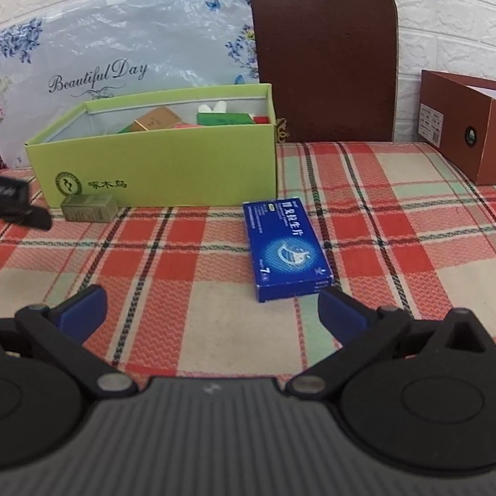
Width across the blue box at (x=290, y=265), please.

5.5 centimeters.

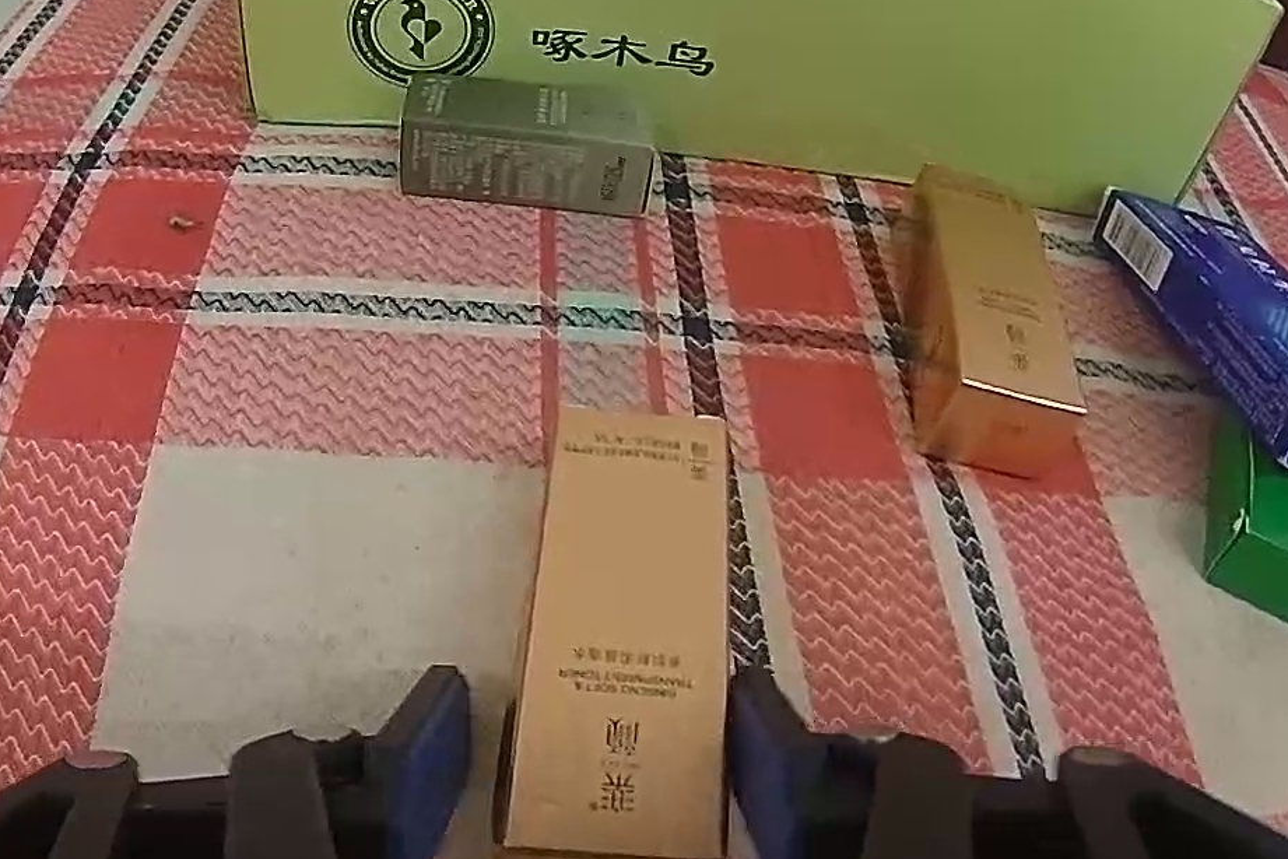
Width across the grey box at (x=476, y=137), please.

3.0 centimeters.

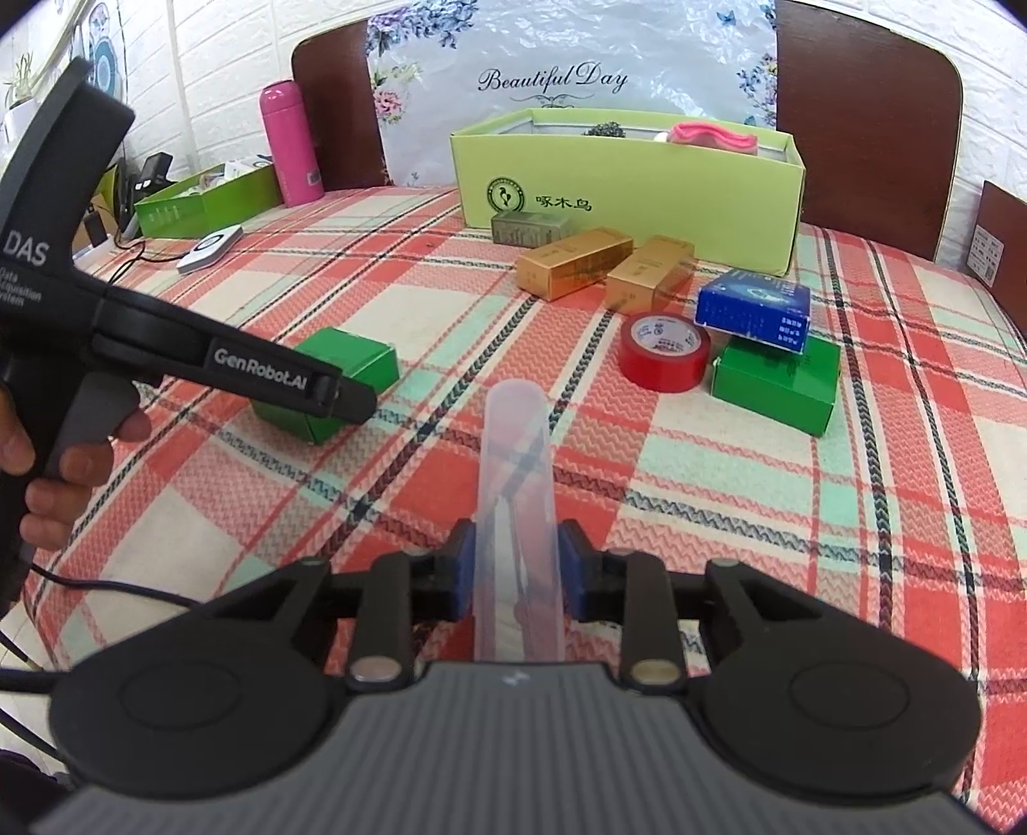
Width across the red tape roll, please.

4.4 centimeters.

